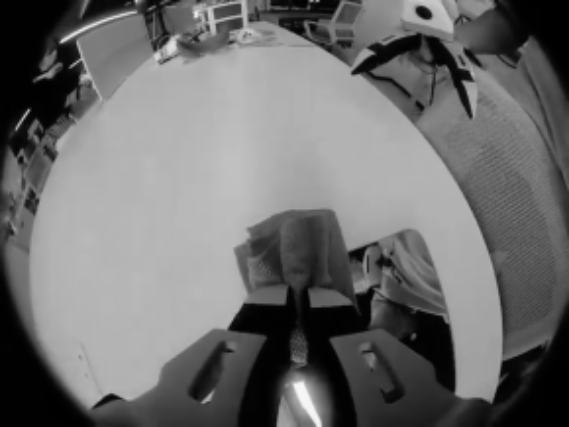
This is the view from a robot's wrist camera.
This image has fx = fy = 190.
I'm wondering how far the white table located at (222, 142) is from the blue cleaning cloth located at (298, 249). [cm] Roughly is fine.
Around 16 cm
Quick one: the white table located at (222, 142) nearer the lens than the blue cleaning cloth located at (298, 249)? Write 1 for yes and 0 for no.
0
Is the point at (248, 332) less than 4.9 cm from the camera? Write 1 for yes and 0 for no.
0
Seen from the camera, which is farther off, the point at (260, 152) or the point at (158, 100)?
The point at (158, 100)
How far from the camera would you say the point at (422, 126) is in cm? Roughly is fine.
Around 22 cm
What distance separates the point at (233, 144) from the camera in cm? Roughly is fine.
Around 20 cm
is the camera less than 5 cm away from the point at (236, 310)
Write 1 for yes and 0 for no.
0
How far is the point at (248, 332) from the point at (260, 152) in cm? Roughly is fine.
Around 17 cm
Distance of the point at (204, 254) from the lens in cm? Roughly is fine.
Around 15 cm
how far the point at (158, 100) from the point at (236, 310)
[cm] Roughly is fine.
Around 44 cm
